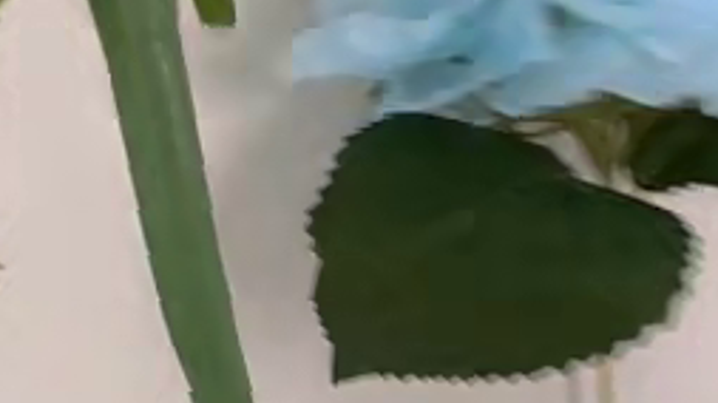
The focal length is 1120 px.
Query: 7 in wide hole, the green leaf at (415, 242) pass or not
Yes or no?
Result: Yes
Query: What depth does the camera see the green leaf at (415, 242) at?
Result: 10.5 in
